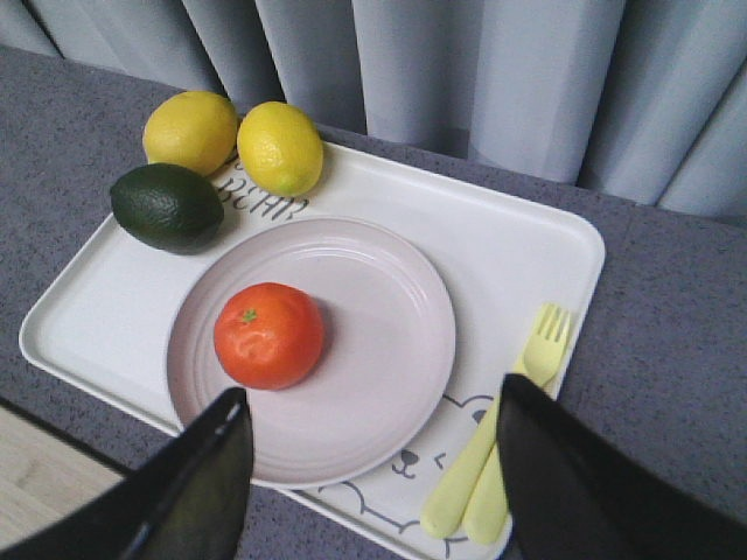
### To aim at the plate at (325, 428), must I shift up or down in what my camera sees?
I'd say down.

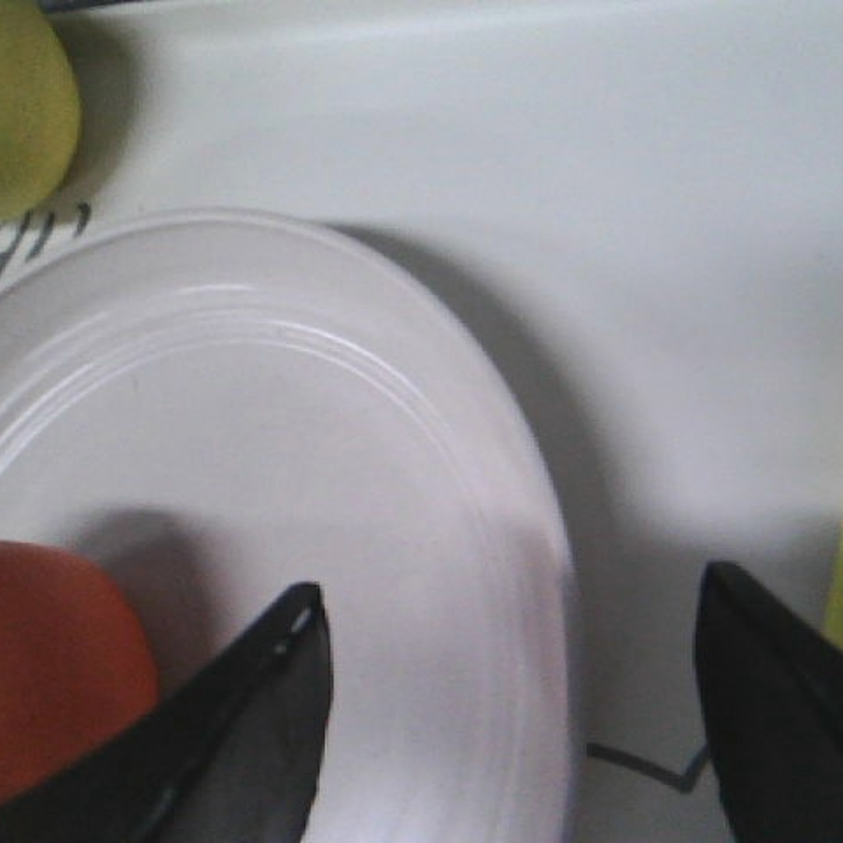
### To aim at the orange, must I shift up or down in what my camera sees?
I'd say down.

